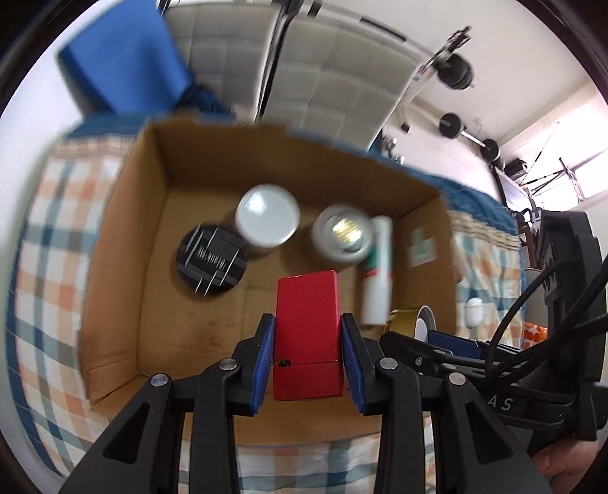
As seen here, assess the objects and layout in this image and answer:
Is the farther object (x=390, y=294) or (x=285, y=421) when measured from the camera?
(x=390, y=294)

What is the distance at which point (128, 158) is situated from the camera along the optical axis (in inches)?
5.31

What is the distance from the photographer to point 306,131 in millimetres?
685

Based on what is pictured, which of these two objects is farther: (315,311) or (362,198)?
(362,198)

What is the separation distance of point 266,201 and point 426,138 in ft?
6.624

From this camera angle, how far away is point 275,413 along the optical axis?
17.0 cm

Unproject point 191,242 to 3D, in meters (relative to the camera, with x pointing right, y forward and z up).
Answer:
(-0.115, 0.214, 0.016)

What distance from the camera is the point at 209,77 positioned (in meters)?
0.533

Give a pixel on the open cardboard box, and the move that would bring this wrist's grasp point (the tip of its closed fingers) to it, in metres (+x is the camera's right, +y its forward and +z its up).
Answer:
(113, 288), offset (-0.152, 0.006, 0.011)

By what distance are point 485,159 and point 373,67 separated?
256.6cm

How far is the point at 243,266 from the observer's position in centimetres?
22.6

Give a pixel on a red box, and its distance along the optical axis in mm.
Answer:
[307,323], 104 mm

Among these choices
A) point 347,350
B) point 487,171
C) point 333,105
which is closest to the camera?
point 347,350

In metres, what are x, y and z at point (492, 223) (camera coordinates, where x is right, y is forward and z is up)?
(0.417, 0.393, 0.078)

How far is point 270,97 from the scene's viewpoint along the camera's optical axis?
1.791 ft

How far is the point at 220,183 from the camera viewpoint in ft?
0.844

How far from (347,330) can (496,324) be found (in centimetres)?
49.3

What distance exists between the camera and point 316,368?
0.093 meters

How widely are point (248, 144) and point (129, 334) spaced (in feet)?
0.714
